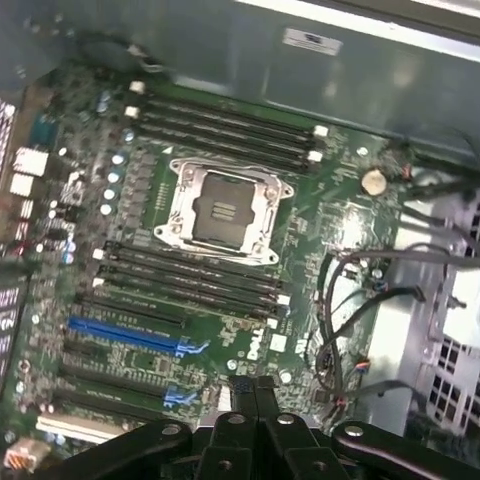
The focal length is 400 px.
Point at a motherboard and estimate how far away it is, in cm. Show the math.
Location: (186, 212)
Opposite edges: (5, 250), (316, 298)
Span in pixels = sqrt((316 - 5)**2 + (298 - 250)**2) = 315 px
Physical span ~ 25.1 cm
Distance = focal length * physical span / span in pixels = 400 * 25.1 / 315 = 31.9 cm
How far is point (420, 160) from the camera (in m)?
0.336
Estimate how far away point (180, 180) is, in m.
0.318
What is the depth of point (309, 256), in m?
0.323
